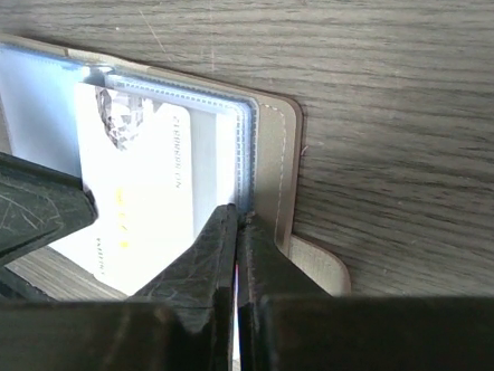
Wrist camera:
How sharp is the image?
The image is somewhat soft, with the gripper parts at the bottom edge looking blurry.
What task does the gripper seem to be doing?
Handling a card in a wallet
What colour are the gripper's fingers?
Black
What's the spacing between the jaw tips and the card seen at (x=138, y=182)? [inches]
1.7 inches away.
